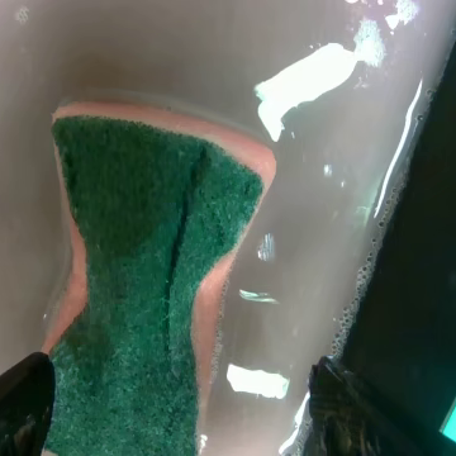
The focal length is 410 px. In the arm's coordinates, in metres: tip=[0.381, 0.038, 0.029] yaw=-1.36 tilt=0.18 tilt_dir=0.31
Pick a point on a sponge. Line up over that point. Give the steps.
Sponge: pixel (165, 176)
Spot straight below the gripper: (178, 359)
Gap right in the picture ≈ -0.003 m
Gap up in the picture ≈ 0.045 m
Picture right, in the arm's axes = (cos(yaw), sin(yaw)) = (cos(-1.36), sin(-1.36)) = (0.209, -0.978)
Picture up, in the arm's axes = (-sin(yaw), cos(yaw)) = (0.978, 0.209)
Move = gap right × picture right + gap up × picture up = -0.003 × (0.209, -0.978) + 0.045 × (0.978, 0.209) = (0.043, 0.012) m
Goal = tip + move = (0.381, 0.038) + (0.043, 0.012) = (0.424, 0.050) m
Distance to move = √(0.043² + 0.012²) = 0.045 m
Lined up already (within 0.02 m)? 0.045 ≥ 0.02, so no
